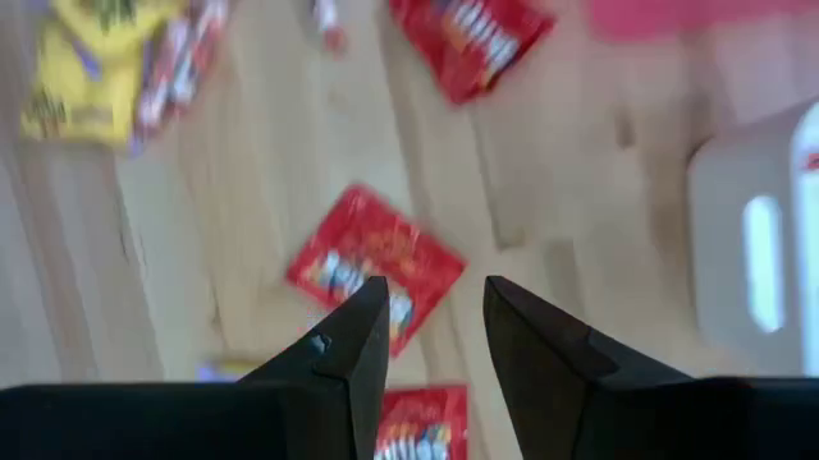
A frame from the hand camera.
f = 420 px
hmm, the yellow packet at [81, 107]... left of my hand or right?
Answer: left
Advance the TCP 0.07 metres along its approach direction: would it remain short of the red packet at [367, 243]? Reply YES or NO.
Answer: YES
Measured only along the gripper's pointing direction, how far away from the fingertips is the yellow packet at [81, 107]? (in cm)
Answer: 15.5 centimetres
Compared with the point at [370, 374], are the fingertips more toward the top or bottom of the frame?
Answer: top
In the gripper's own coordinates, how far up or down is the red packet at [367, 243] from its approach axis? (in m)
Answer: down by 0.039 metres
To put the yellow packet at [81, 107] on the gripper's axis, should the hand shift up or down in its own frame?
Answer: up
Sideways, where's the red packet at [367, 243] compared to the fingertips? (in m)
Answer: left by 0.034 metres
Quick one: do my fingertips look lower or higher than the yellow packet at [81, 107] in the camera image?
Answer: lower
